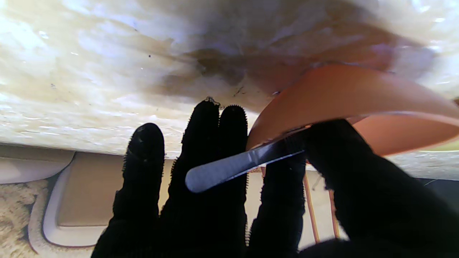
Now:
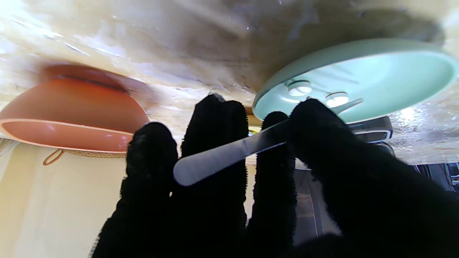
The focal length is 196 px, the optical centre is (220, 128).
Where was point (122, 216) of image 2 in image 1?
on the gripper
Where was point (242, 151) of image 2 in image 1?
moved
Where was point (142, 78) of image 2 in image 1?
[436, 47]
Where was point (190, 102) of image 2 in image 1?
[453, 84]
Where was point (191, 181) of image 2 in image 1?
moved
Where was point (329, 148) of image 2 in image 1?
on the gripper
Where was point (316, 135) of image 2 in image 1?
on the gripper
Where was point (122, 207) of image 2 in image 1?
on the gripper
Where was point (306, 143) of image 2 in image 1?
on the gripper
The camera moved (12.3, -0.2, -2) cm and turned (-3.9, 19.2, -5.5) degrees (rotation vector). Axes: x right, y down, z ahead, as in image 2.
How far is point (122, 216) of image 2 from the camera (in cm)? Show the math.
Match in image 1: it moves with the camera, so can't triangulate
Depth by eye ≈ 7.0 cm
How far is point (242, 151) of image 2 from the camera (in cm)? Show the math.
Match in image 1: it moved, so can't triangulate
Depth by eye ≈ 8.1 cm
